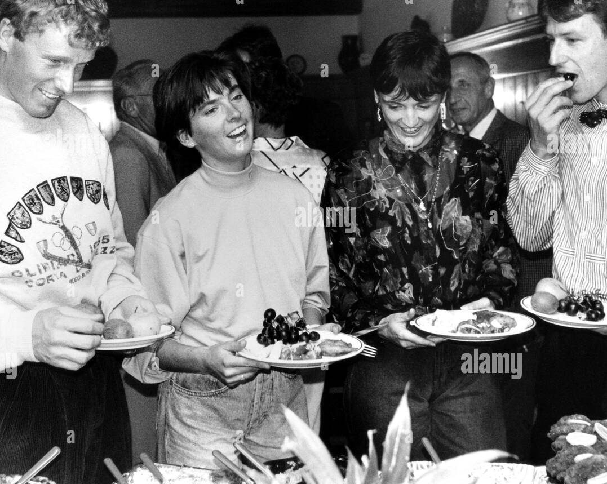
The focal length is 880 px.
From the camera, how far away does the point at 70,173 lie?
231 cm

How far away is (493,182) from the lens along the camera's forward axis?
8.31 ft

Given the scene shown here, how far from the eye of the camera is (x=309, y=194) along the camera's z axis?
251 cm

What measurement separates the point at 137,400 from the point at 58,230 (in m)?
0.56

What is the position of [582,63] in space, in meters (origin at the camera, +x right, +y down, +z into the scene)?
(0.77, -0.49, 2.41)

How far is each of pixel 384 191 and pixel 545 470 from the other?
2.87ft

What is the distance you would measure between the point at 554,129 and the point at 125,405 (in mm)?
1423

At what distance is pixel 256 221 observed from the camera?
95.5 inches

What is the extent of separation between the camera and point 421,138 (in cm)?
250

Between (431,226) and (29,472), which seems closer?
(29,472)

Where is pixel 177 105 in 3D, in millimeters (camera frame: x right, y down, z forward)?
(-340, -369, 2385)

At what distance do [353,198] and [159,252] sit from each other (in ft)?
1.85

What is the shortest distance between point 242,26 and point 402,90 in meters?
0.48

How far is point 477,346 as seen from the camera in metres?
2.49

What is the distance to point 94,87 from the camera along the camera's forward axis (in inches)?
95.4

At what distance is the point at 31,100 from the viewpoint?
2.27 metres

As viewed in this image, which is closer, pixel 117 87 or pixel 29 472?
pixel 29 472

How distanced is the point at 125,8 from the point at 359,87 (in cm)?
68

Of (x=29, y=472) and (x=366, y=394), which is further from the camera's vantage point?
(x=366, y=394)

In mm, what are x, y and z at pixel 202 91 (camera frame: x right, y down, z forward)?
(-269, -402, 2364)

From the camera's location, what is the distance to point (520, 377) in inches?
100
